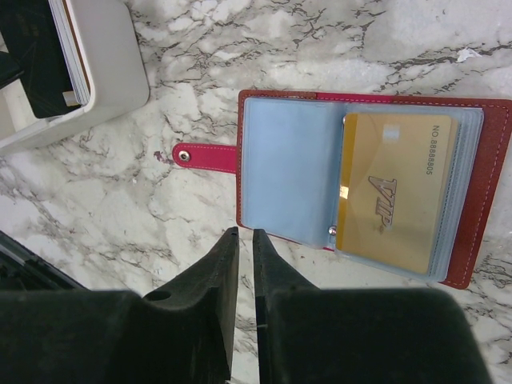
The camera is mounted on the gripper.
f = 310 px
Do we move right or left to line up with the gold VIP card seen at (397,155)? right
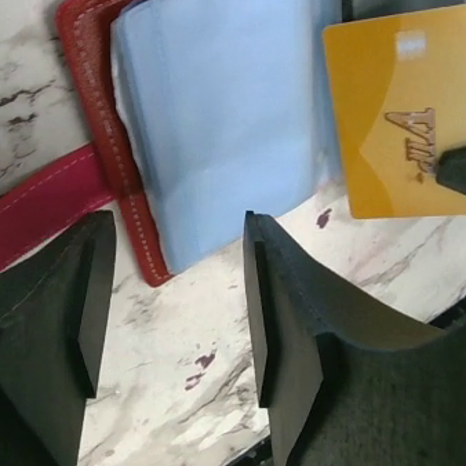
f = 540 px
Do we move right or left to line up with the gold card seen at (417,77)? right
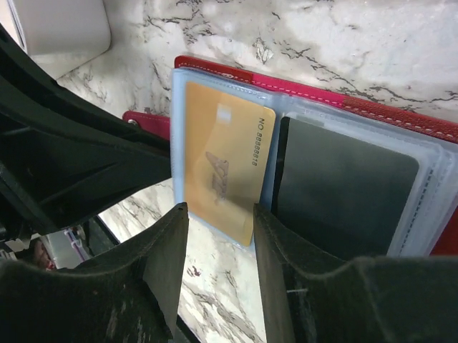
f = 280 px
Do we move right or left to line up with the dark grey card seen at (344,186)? right
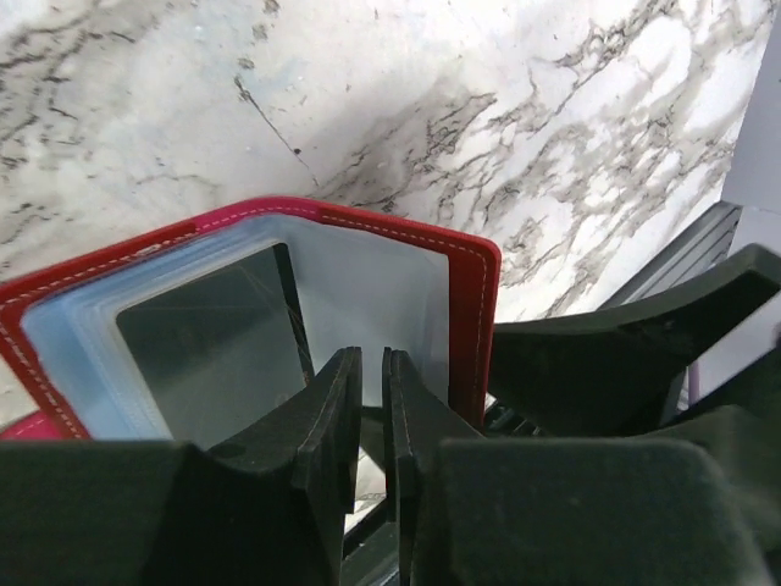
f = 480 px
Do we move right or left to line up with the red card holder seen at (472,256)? right
